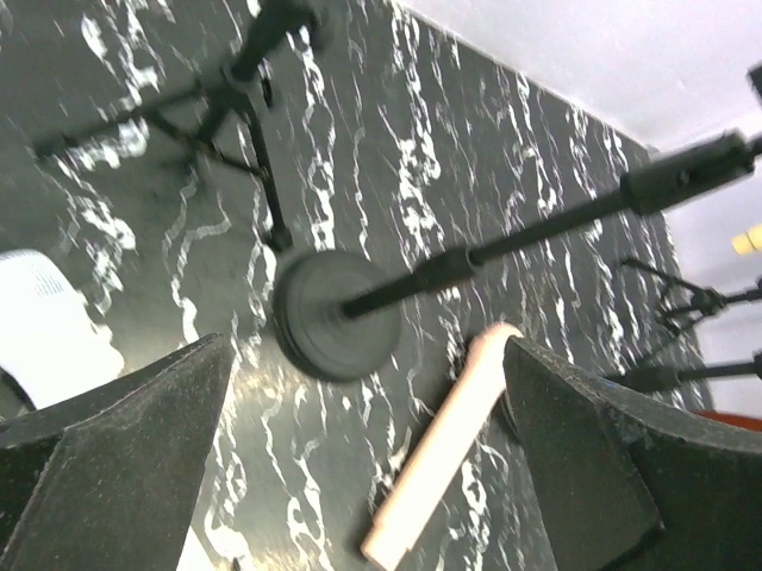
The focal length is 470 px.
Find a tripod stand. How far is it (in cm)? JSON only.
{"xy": [226, 94], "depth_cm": 26.5}
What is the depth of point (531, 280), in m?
0.542
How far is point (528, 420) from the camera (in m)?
0.127
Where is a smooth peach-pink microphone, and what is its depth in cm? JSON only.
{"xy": [403, 514], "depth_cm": 33.2}
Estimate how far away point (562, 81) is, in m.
0.684
